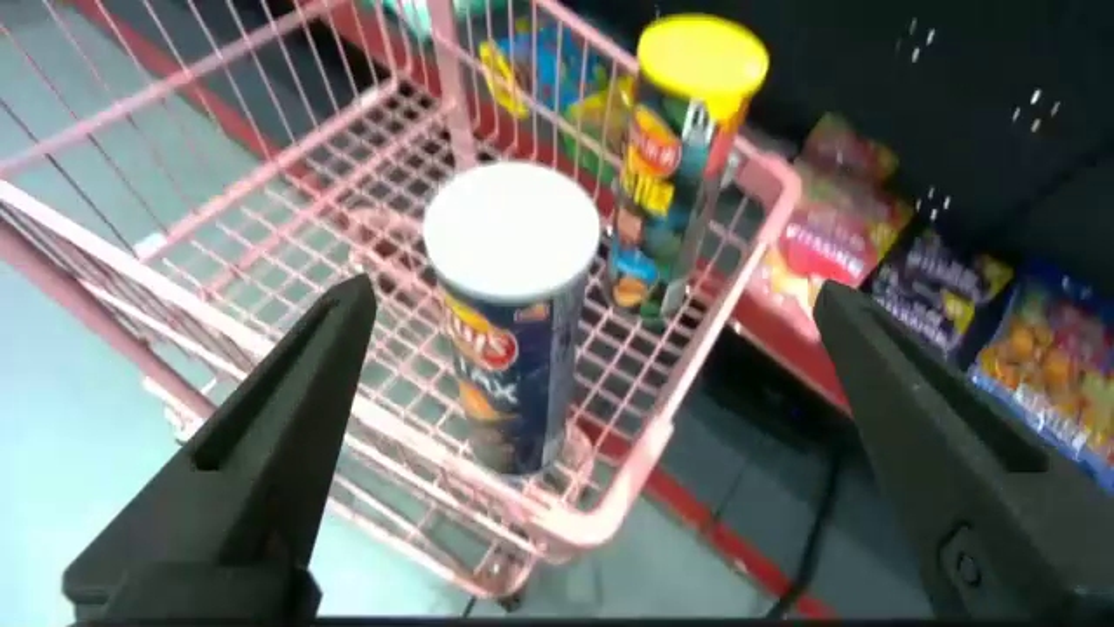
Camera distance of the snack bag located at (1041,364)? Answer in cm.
59.1 cm.
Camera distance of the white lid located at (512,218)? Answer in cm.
21.8 cm.
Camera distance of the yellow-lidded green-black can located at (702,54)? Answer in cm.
29.6 cm.
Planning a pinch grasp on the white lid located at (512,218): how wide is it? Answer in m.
0.066 m.
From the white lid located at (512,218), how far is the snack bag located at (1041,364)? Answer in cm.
65.4 cm.
